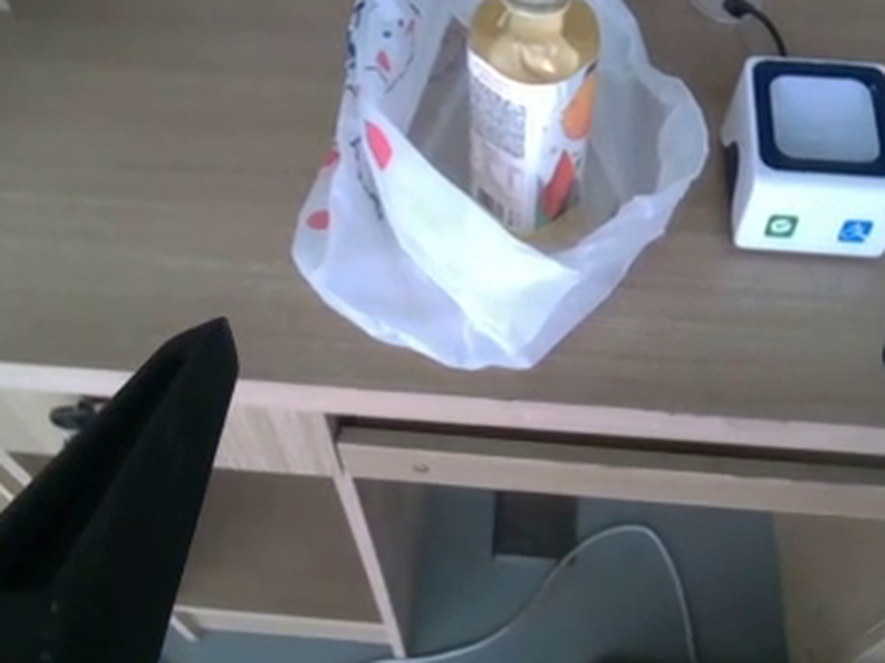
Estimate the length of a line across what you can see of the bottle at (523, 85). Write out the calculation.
Real size ≈ 6.6 cm
Edge pixels: (470, 85), (595, 85)
Apparent size = 595 - 470 = 125 px
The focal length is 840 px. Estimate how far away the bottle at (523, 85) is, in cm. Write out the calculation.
Depth = focal length * real size / apparent size = 840 * 6.6 / 125 = 44.4 cm
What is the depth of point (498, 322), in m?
0.437
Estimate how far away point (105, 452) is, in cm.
9.8
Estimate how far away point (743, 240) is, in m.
0.517
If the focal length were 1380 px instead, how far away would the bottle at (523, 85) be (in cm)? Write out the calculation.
Depth = focal length * real size / apparent size = 1380 * 6.6 / 125 = 72.9 cm
